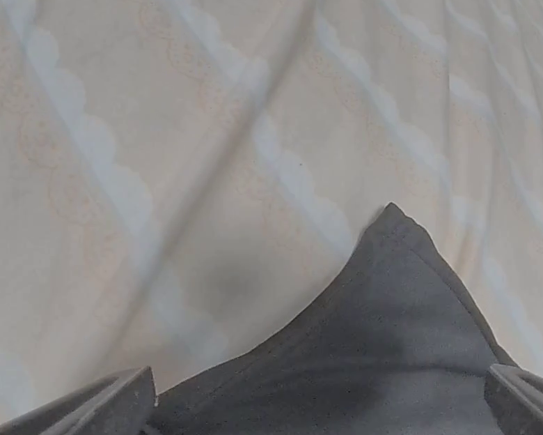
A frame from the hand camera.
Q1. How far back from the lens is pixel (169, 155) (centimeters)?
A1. 15.4

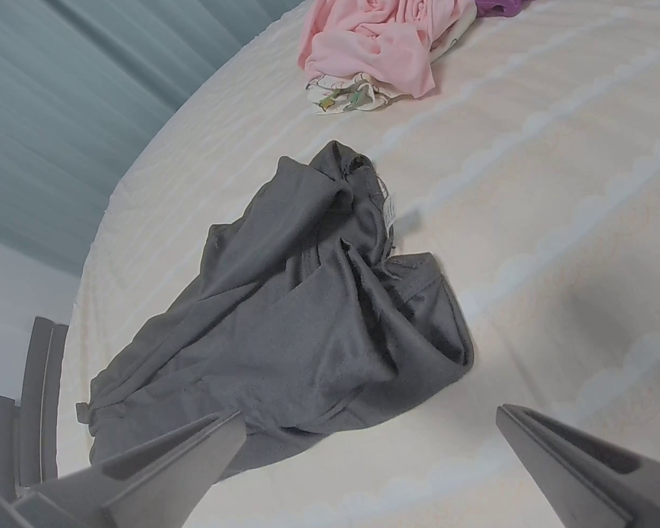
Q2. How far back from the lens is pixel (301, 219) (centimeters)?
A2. 20.8

